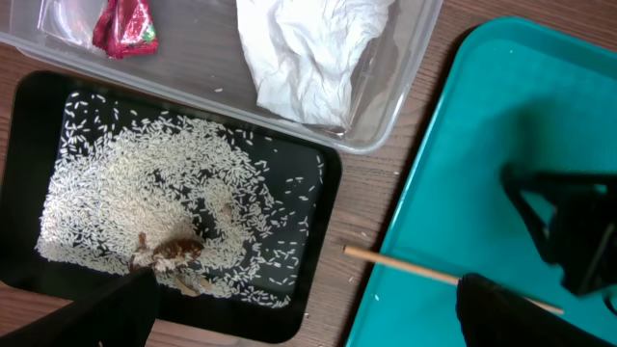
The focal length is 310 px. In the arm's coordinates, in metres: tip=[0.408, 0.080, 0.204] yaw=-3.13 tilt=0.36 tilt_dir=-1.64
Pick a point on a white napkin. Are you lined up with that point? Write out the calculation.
White napkin: pixel (305, 37)
Where the gripper would land: (302, 189)
Offset right in the picture ≈ 0.002 m
Offset up in the picture ≈ 0.131 m
Picture right, in the arm's axes = (cos(yaw), sin(yaw)) = (cos(-3.13), sin(-3.13)) = (-1.000, -0.012)
Picture up, in the arm's axes = (-sin(yaw), cos(yaw)) = (0.012, -1.000)
Move = offset right · picture right + offset up · picture up = 0.002 · (-1.000, -0.012) + 0.131 · (0.012, -1.000) = (0.000, -0.131) m
Goal = tip + move = (0.408, 0.080) + (0.000, -0.131) = (0.408, -0.051) m
Length of the move = √(0.000² + (-0.131)²) = 0.131 m
Lined up (within 0.02 m)? 0.131 ≥ 0.02, so no
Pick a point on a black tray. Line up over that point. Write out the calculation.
Black tray: pixel (61, 280)
Where the gripper would land: (302, 189)
Offset right in the picture ≈ -0.236 m
Offset up in the picture ≈ -0.090 m
Picture right, in the arm's axes = (cos(yaw), sin(yaw)) = (cos(-3.13), sin(-3.13)) = (-1.000, -0.012)
Picture up, in the arm's axes = (-sin(yaw), cos(yaw)) = (0.012, -1.000)
Move = offset right · picture right + offset up · picture up = -0.236 · (-1.000, -0.012) + (-0.090) · (0.012, -1.000) = (0.235, 0.093) m
Goal = tip + move = (0.408, 0.080) + (0.235, 0.093) = (0.643, 0.173) m
Length of the move = √(0.235² + 0.093²) = 0.253 m
Lined up before the move (within 0.02 m)? 0.253 ≥ 0.02, so no
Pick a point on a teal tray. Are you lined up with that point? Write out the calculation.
Teal tray: pixel (525, 112)
Where the gripper would land: (302, 189)
Offset right in the picture ≈ 0.215 m
Offset up in the picture ≈ 0.076 m
Picture right, in the arm's axes = (cos(yaw), sin(yaw)) = (cos(-3.13), sin(-3.13)) = (-1.000, -0.012)
Picture up, in the arm's axes = (-sin(yaw), cos(yaw)) = (0.012, -1.000)
Move = offset right · picture right + offset up · picture up = 0.215 · (-1.000, -0.012) + 0.076 · (0.012, -1.000) = (-0.214, -0.079) m
Goal = tip + move = (0.408, 0.080) + (-0.214, -0.079) = (0.194, 0.001) m
Length of the move = √((-0.214)² + (-0.079)²) = 0.228 m
Lined up (within 0.02 m)? 0.228 ≥ 0.02, so no
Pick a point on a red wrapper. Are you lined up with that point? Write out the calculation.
Red wrapper: pixel (125, 34)
Where the gripper would land: (302, 189)
Offset right in the picture ≈ -0.149 m
Offset up in the picture ≈ 0.135 m
Picture right, in the arm's axes = (cos(yaw), sin(yaw)) = (cos(-3.13), sin(-3.13)) = (-1.000, -0.012)
Picture up, in the arm's axes = (-sin(yaw), cos(yaw)) = (0.012, -1.000)
Move = offset right · picture right + offset up · picture up = -0.149 · (-1.000, -0.012) + 0.135 · (0.012, -1.000) = (0.151, -0.133) m
Goal = tip + move = (0.408, 0.080) + (0.151, -0.133) = (0.559, -0.053) m
Length of the move = √(0.151² + (-0.133)²) = 0.201 m
Lined up (within 0.02 m)? 0.201 ≥ 0.02, so no
